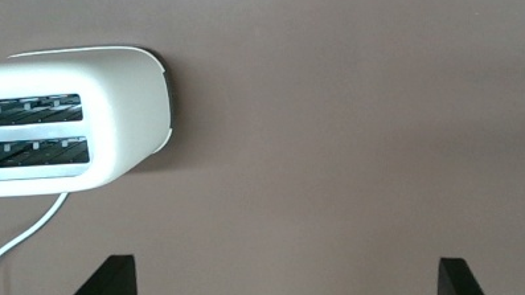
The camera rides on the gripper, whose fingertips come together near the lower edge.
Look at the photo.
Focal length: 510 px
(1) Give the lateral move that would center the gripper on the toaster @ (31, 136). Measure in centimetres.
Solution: left: 27.5
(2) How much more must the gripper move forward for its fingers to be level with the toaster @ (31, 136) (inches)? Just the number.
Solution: 13.4
